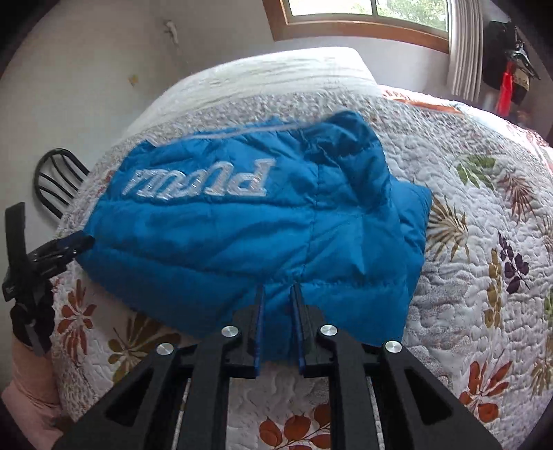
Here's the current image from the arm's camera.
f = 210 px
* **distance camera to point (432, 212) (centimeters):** 20
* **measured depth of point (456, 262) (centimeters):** 16
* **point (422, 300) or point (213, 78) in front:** point (422, 300)
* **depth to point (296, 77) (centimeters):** 47
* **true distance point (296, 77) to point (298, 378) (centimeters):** 65
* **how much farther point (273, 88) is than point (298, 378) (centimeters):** 29
